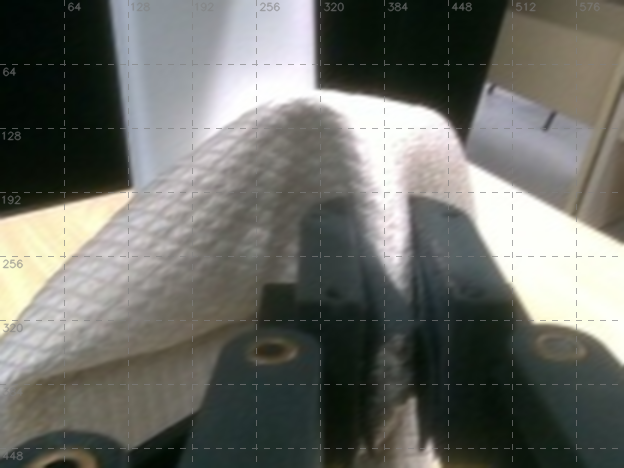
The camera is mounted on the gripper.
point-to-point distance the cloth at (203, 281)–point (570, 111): 1.836 m
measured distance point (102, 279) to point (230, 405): 0.044 m
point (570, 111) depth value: 1.741 m
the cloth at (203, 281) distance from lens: 0.100 m
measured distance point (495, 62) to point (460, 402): 1.959 m
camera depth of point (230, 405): 0.061 m
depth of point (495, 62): 1.879 m
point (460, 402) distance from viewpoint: 0.075 m
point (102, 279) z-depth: 0.097 m
